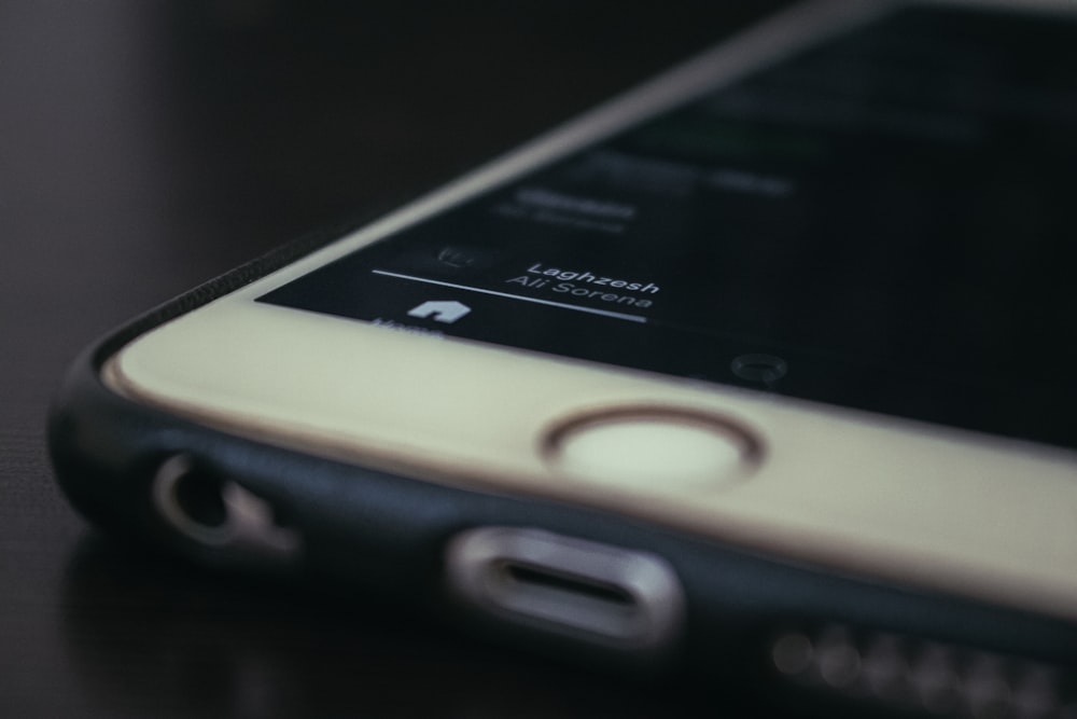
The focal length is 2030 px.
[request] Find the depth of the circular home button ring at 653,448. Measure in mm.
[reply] 103 millimeters
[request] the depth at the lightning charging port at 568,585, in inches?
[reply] 4 inches
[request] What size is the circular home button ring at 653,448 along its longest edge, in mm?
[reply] 11 millimeters
